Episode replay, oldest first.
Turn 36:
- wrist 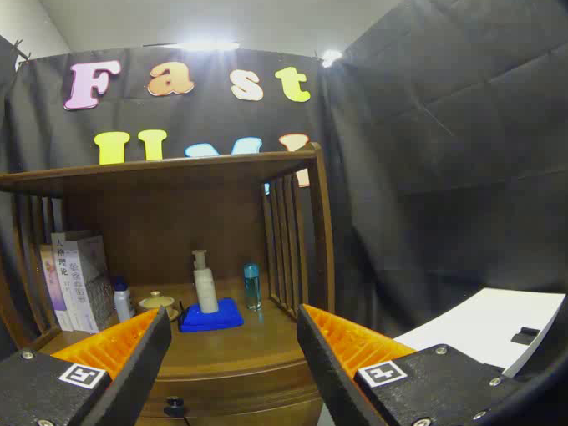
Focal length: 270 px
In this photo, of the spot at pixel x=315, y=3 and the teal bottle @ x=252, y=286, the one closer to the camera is the teal bottle @ x=252, y=286.
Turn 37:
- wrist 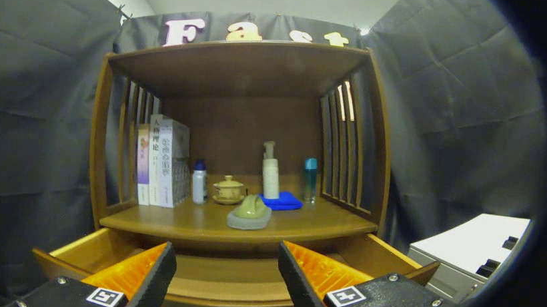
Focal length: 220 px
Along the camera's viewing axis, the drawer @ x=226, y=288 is 29.9cm out.
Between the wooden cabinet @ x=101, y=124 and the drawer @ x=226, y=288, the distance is 41.3cm.
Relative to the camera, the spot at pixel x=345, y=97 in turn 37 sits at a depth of 51.4cm.
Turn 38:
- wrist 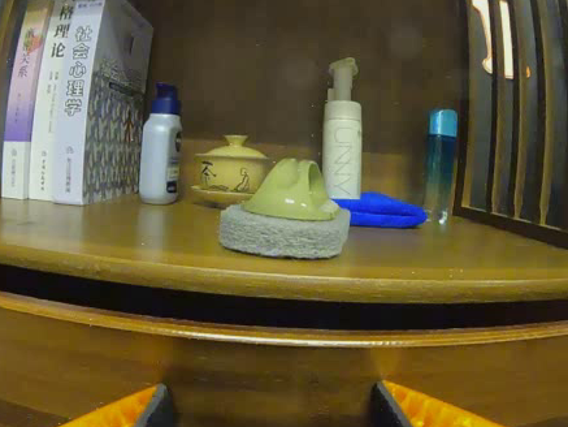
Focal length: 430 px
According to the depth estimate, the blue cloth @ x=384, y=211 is 38.7cm from the camera.
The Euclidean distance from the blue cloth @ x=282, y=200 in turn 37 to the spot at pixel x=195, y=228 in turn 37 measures 24.8cm.
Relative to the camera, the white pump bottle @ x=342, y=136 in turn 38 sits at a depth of 45.5cm.
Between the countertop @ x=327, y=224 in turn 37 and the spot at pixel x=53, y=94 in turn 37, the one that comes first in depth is the countertop @ x=327, y=224 in turn 37.
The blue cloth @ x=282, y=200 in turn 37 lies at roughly 54.3cm from the camera.
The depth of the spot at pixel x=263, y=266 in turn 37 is 39.4cm.
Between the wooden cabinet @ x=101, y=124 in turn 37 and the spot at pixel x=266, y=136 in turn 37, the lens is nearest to the wooden cabinet @ x=101, y=124 in turn 37.
